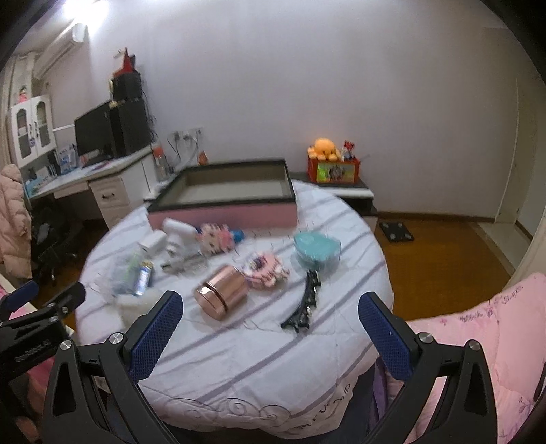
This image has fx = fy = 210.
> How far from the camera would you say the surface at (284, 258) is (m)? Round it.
0.31 m
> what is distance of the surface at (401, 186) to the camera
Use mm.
1511 mm
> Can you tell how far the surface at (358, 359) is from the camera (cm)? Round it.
18 cm
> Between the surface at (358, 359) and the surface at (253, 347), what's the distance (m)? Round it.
0.12 m
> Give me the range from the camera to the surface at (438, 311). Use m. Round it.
0.89 m
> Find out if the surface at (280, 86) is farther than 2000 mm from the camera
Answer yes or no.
no
